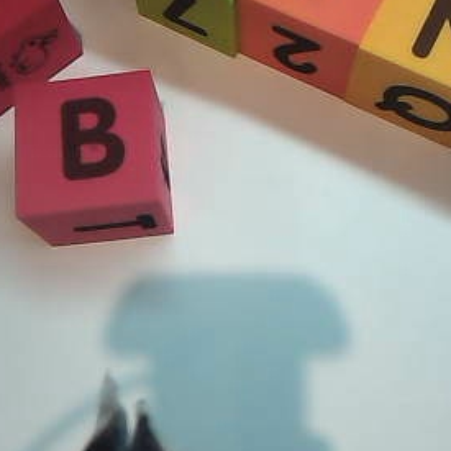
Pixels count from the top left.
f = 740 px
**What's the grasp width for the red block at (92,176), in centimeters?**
5.4 cm

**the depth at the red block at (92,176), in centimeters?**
26.1 cm

